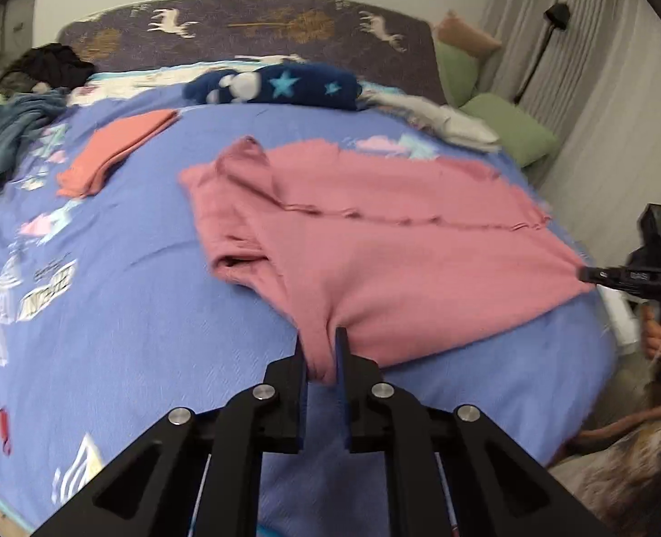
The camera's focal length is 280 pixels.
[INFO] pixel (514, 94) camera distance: 110.0 centimeters
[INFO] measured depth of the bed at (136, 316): 15.1 centimeters
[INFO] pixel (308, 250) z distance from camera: 19.6 centimeters
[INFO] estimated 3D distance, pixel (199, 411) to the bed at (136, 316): 7.8 centimeters
